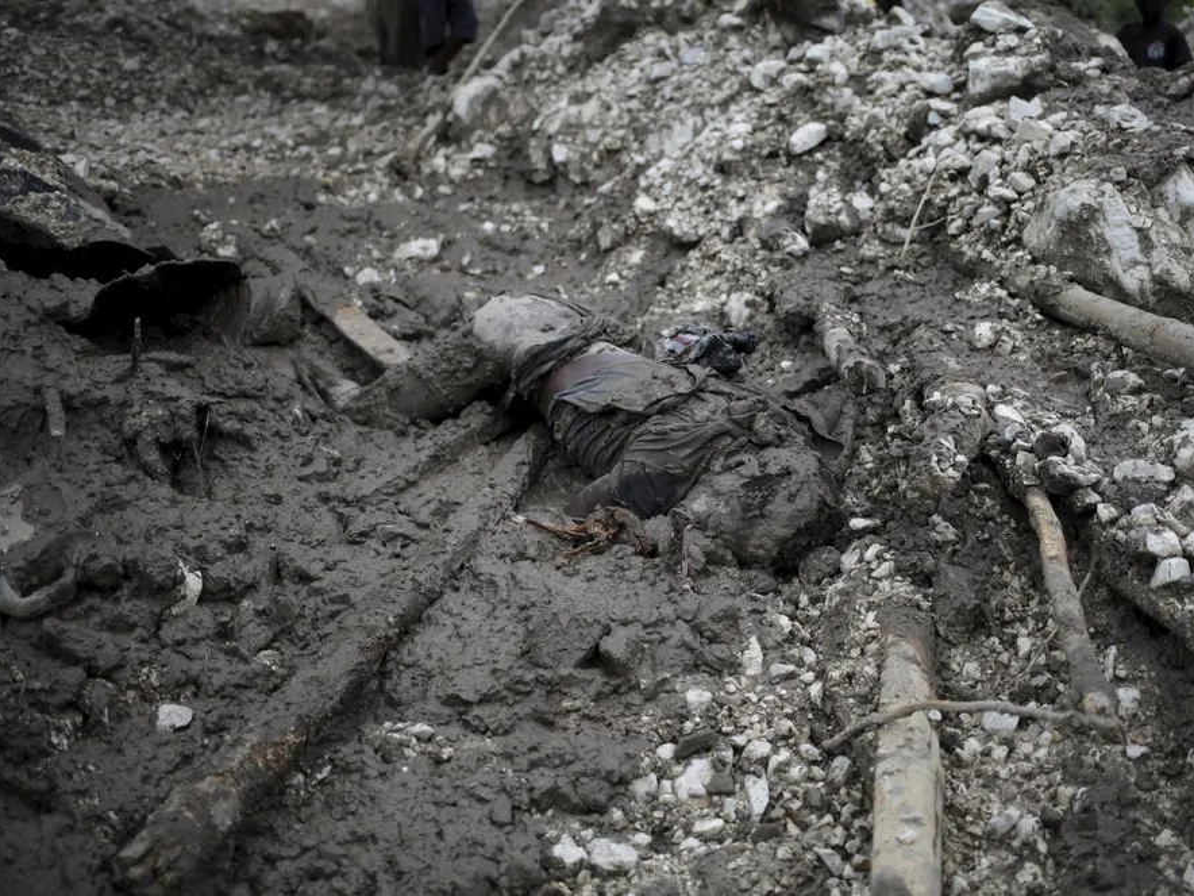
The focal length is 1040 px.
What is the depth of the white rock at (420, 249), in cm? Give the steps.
Edges: (394, 249), (440, 249)
Physical size ≈ 23.6 cm
Apparent size = 440 - 394 = 46 px
Depth = focal length × physical size / apparent size = 1040 × 23.6 / 46 = 533.6 cm
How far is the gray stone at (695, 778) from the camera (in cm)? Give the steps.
Edges: (693, 758), (693, 797)
Physical size ≈ 11.3 cm
Apparent size = 797 - 758 = 39 px
Depth = focal length × physical size / apparent size = 1040 × 11.3 / 39 = 301.3 cm
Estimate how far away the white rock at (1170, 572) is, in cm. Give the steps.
Edges: (1150, 582), (1190, 571)
Physical size ≈ 12.2 cm
Apparent size = √((1190 - 1150)² + (582 - 571)²) = 41 px
Depth = focal length × physical size / apparent size = 1040 × 12.2 / 41 = 309.5 cm
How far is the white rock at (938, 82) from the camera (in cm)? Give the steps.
Edges: (918, 83), (953, 83)
Physical size ≈ 16.6 cm
Apparent size = 953 - 918 = 35 px
Depth = focal length × physical size / apparent size = 1040 × 16.6 / 35 = 493.3 cm
